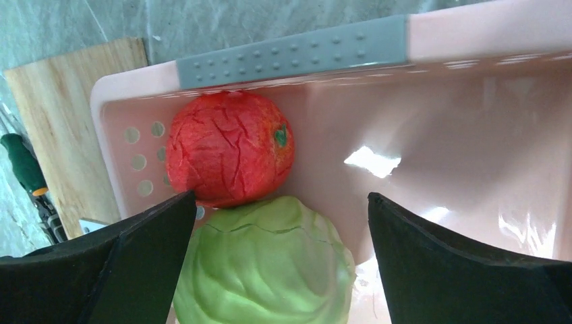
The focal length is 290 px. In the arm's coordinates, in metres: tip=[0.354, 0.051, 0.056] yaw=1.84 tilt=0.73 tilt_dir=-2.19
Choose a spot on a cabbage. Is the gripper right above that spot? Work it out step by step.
Cabbage: pixel (268, 271)
Going straight down, the gripper lands at: (315, 171)
Error right in the picture ≈ 0.012 m, after correcting for the viewing angle (in raw pixels, the point is left of the landing spot)
Error up in the picture ≈ -0.021 m
Picture right, in the arm's axes = (cos(yaw), sin(yaw)) = (cos(1.84), sin(1.84)) = (-0.266, 0.964)
Picture up, in the arm's axes = (-sin(yaw), cos(yaw)) = (-0.964, -0.266)
Move = error right × picture right + error up × picture up = 0.012 × (-0.266, 0.964) + (-0.021) × (-0.964, -0.266) = (0.017, 0.017) m
Target = tip + move = (0.354, 0.051) + (0.017, 0.017) = (0.371, 0.068) m
Length of the move = √(0.017² + 0.017²) = 0.024 m
Lined up (within 0.02 m)? 0.024 ≥ 0.02, so no
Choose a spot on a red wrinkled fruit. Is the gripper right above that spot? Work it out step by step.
Red wrinkled fruit: pixel (231, 141)
Going straight down, the gripper lands at: (315, 171)
Error right in the picture ≈ -0.019 m
Error up in the picture ≈ 0.030 m
Picture right, in the arm's axes = (cos(yaw), sin(yaw)) = (cos(1.84), sin(1.84)) = (-0.266, 0.964)
Picture up, in the arm's axes = (-sin(yaw), cos(yaw)) = (-0.964, -0.266)
Move = error right × picture right + error up × picture up = -0.019 × (-0.266, 0.964) + 0.030 × (-0.964, -0.266) = (-0.024, -0.026) m
Target = tip + move = (0.354, 0.051) + (-0.024, -0.026) = (0.330, 0.025) m
Length of the move = √((-0.024)² + (-0.026)²) = 0.035 m
Lined up (within 0.02 m)? 0.035 ≥ 0.02, so no
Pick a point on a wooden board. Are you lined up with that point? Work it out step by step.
Wooden board: pixel (50, 84)
Going straight down, the gripper lands at: (315, 171)
Error right in the picture ≈ -0.271 m
Error up in the picture ≈ 0.048 m
Picture right, in the arm's axes = (cos(yaw), sin(yaw)) = (cos(1.84), sin(1.84)) = (-0.266, 0.964)
Picture up, in the arm's axes = (-sin(yaw), cos(yaw)) = (-0.964, -0.266)
Move = error right × picture right + error up × picture up = -0.271 × (-0.266, 0.964) + 0.048 × (-0.964, -0.266) = (0.026, -0.274) m
Target = tip + move = (0.354, 0.051) + (0.026, -0.274) = (0.380, -0.223) m
Length of the move = √(0.026² + (-0.274)²) = 0.275 m
Lined up (within 0.02 m)? 0.275 ≥ 0.02, so no
